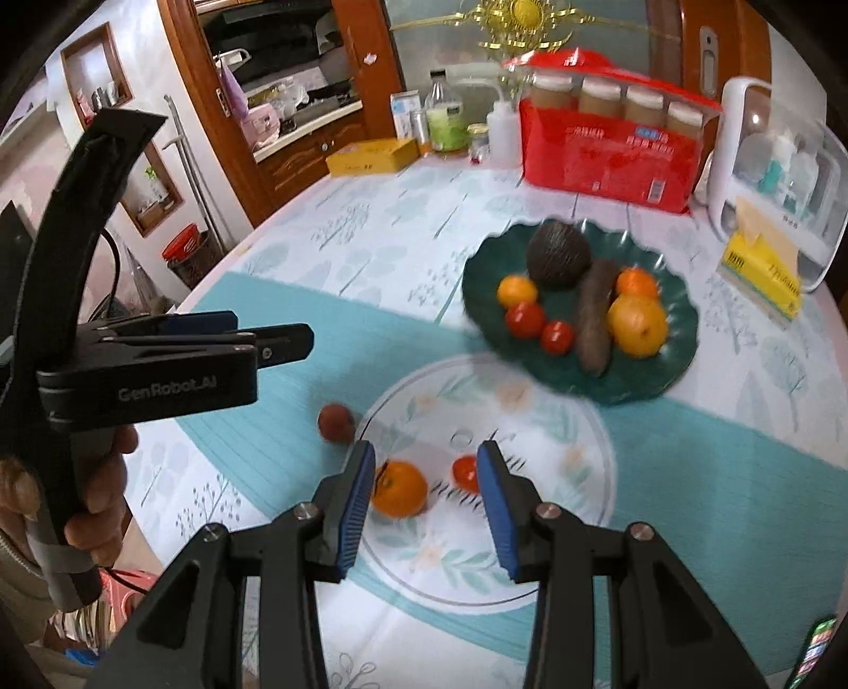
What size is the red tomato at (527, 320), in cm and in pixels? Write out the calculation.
Real span ≈ 3.3 cm
Edge pixels: (505, 320), (545, 320)
Apparent span = 545 - 505 = 40 px
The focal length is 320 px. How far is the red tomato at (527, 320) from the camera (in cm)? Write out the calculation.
Depth = focal length * real span / apparent span = 320 * 3.3 / 40 = 26.4 cm
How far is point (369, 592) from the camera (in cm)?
17.9
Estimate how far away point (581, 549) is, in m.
0.06
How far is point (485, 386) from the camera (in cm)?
25.7
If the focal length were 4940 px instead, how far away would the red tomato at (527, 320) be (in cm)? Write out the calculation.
Depth = focal length * real span / apparent span = 4940 * 3.3 / 40 = 407.6 cm
